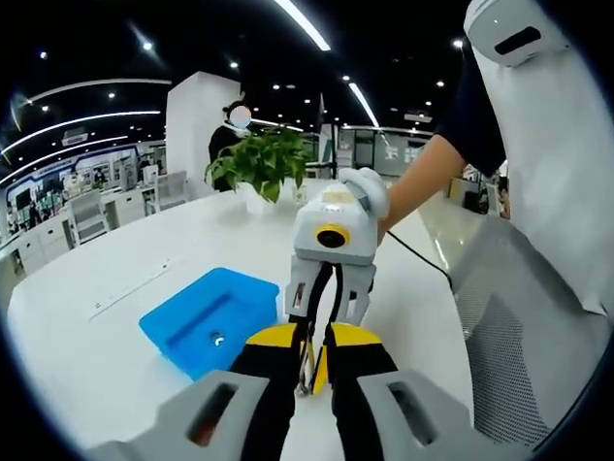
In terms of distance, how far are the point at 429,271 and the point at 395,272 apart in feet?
0.271

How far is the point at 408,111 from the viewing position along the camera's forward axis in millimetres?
4478

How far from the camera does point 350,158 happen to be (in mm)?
5454

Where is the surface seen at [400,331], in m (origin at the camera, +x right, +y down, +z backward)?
(0.128, 0.140, -0.237)

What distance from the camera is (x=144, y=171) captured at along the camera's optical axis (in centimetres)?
251.6

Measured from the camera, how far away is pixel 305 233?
0.167 metres

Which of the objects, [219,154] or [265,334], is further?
[219,154]

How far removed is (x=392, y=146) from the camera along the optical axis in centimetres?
510.6

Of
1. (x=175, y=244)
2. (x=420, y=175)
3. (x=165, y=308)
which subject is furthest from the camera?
(x=175, y=244)

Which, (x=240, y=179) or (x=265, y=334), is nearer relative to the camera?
(x=265, y=334)

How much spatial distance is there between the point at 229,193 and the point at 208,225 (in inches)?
25.78

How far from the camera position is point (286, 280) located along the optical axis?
36.5 centimetres

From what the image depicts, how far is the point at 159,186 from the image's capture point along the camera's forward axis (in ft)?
6.476

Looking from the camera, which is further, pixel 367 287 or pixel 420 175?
pixel 420 175

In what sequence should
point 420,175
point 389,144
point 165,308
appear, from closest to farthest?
1. point 165,308
2. point 420,175
3. point 389,144

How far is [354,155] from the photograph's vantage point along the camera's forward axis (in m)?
5.499

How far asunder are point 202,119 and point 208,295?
3.262 meters

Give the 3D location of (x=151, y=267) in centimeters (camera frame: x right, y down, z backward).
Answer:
(-36.7, 8.6, -37.5)

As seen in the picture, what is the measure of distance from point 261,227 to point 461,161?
1.832ft

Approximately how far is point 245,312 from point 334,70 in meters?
4.193

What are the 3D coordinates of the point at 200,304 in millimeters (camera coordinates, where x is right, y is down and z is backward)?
(-161, 111, -264)

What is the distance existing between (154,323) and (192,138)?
315.6cm

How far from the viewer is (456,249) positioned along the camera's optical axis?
2245 mm
